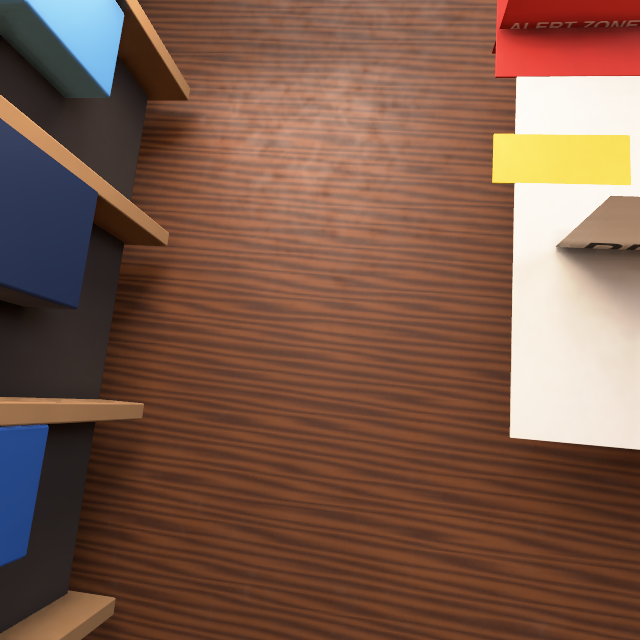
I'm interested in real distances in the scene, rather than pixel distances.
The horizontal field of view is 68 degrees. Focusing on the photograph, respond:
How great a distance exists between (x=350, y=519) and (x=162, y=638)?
0.476m

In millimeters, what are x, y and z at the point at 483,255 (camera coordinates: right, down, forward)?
(370, -146, 1076)

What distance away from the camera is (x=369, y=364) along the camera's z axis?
3.492 feet

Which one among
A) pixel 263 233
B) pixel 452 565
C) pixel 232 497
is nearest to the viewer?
pixel 452 565

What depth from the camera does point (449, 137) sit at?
113.7 cm

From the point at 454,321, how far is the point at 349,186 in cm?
40.7

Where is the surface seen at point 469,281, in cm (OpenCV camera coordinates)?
(33.6, -8.7, 107.0)

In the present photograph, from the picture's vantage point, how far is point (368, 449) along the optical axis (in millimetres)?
1032

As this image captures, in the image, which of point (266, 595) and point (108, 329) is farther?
point (108, 329)

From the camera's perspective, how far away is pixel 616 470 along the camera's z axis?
0.965m

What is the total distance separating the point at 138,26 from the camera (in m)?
0.954

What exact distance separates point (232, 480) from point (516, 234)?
30.55 inches

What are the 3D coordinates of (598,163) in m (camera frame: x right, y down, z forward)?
(0.507, -0.285, 0.867)

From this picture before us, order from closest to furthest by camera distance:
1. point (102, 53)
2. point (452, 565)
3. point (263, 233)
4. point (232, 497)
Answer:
point (102, 53) < point (452, 565) < point (232, 497) < point (263, 233)

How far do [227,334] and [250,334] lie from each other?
0.056 m

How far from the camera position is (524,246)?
857 millimetres

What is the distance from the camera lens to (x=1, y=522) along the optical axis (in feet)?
2.209

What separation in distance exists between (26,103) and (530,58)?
91.9 centimetres

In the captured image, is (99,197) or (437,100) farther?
(437,100)

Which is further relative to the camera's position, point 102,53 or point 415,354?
point 415,354

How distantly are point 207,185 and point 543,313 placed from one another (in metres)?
0.831

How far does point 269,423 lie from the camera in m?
1.069

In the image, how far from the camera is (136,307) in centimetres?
115.9
